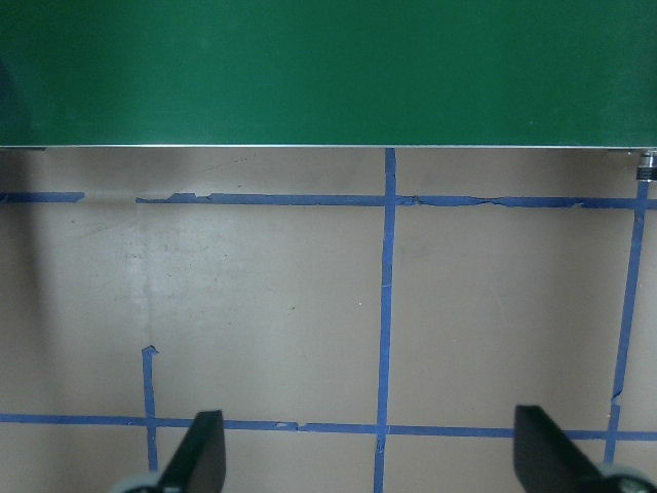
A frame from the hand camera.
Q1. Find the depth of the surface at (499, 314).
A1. It's roughly 47.7 cm from the lens.

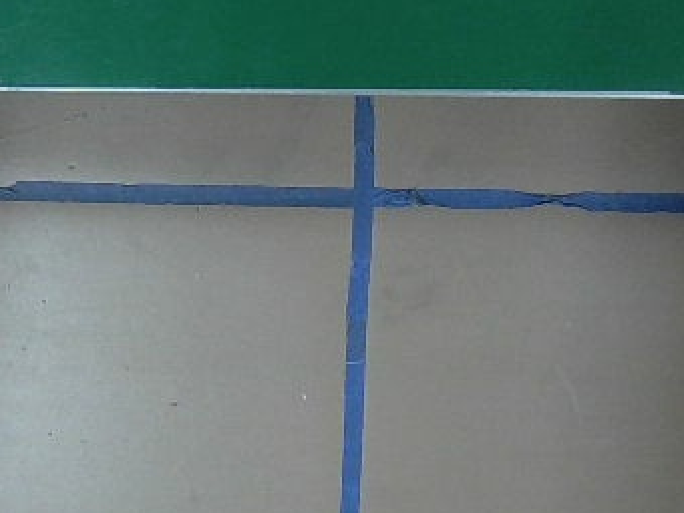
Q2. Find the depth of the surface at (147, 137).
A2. It's roughly 46.1 cm from the lens.

